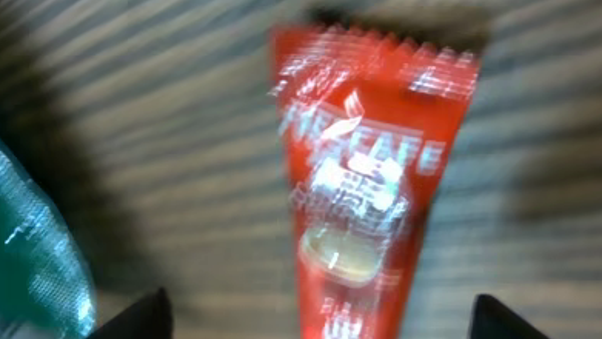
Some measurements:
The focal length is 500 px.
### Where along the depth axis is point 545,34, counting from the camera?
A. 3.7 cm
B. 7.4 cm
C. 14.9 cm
B

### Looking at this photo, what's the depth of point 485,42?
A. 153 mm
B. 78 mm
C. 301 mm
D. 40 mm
B

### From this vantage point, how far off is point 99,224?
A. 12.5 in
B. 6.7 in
B

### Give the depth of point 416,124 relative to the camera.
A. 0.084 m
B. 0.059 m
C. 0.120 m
A

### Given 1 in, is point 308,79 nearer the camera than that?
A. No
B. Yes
A

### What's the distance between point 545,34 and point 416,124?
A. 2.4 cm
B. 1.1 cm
A

